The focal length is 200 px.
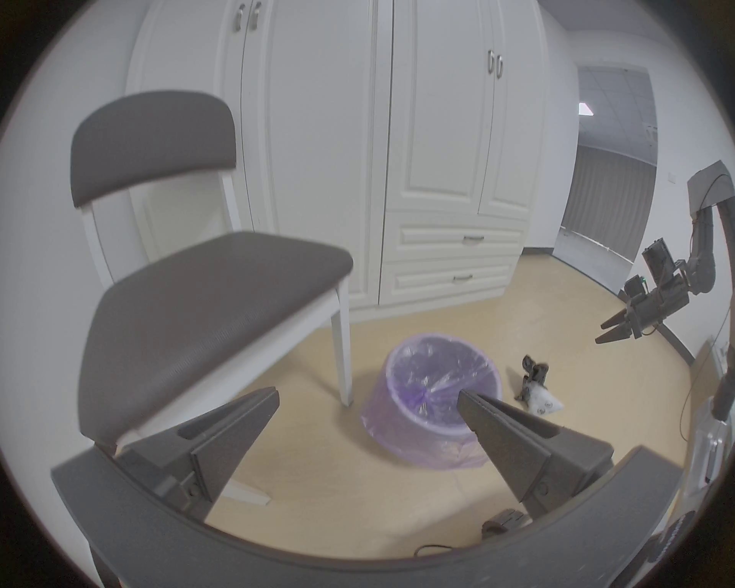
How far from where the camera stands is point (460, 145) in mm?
531

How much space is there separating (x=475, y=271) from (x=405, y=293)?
36.6 cm

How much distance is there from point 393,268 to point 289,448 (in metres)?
0.650

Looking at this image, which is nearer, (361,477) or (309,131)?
(361,477)

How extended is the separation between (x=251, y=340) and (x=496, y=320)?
100.5 centimetres

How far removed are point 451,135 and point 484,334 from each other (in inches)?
30.58

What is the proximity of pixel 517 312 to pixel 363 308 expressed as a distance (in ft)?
2.728

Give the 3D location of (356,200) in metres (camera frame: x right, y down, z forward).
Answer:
(-0.032, -0.282, 0.556)

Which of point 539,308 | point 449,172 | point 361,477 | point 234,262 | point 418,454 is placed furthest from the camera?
point 539,308

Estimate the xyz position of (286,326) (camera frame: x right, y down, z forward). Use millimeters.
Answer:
(-96, 37, 225)

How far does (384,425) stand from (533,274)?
1.750 metres

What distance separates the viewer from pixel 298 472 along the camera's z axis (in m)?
0.355

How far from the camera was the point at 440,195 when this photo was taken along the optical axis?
24.24 inches

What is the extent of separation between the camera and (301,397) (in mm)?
529

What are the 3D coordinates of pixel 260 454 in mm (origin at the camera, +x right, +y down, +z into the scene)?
(-267, 399, 376)

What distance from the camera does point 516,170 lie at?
2.042ft

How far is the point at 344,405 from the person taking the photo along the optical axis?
0.518m

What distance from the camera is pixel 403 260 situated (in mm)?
715

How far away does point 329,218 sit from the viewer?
566 mm

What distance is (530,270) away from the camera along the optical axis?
1424mm

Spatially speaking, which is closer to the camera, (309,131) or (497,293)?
(309,131)

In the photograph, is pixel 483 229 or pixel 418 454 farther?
pixel 483 229

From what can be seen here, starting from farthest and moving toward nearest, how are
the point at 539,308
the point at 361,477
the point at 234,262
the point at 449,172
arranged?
the point at 539,308, the point at 449,172, the point at 361,477, the point at 234,262
